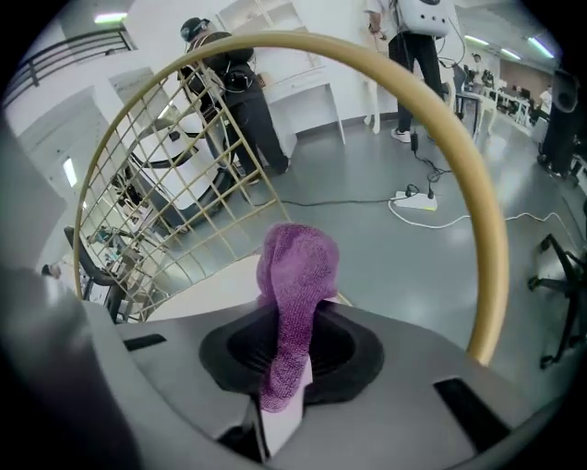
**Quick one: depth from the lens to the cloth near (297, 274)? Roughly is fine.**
4in

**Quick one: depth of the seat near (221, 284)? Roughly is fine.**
8in

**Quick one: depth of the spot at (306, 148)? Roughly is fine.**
56in

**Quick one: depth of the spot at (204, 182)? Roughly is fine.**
48in

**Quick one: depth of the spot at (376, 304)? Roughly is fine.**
18in

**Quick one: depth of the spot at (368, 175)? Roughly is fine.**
33in

